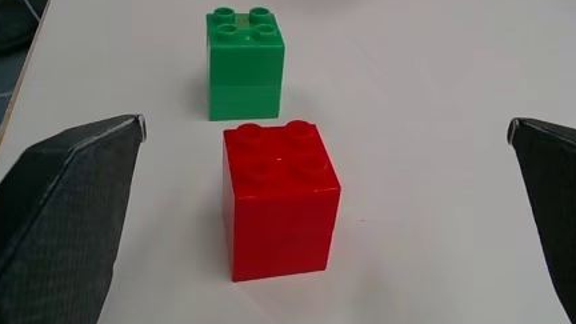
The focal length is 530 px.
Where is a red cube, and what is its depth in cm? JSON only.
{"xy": [280, 180], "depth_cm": 15.3}
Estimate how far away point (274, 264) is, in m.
0.17
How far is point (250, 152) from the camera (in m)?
0.16
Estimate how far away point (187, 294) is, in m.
0.16
